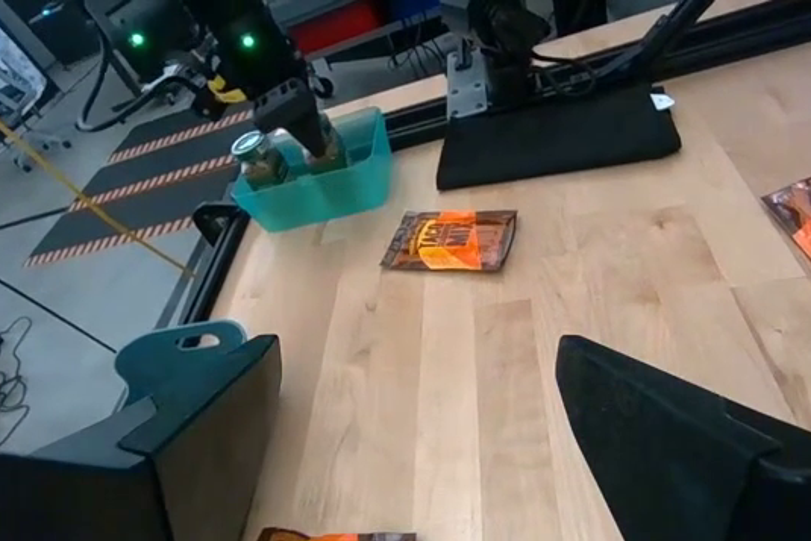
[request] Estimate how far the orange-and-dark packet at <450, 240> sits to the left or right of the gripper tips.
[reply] 6.2 centimetres to the right
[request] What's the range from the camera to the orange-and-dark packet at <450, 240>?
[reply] about 47.9 centimetres
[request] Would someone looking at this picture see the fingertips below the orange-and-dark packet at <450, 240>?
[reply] yes
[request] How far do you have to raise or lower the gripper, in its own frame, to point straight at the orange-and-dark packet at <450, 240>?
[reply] 7.4 centimetres down
